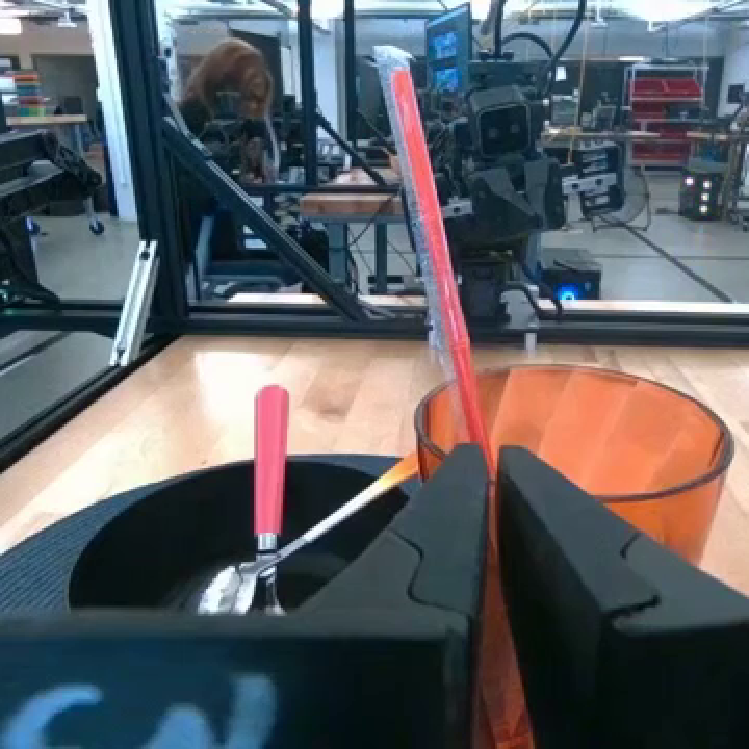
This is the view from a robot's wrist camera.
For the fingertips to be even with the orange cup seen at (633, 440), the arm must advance 10.7 cm.
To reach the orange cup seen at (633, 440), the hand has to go right.
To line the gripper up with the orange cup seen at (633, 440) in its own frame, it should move 5.8 cm to the right and 4.4 cm down.
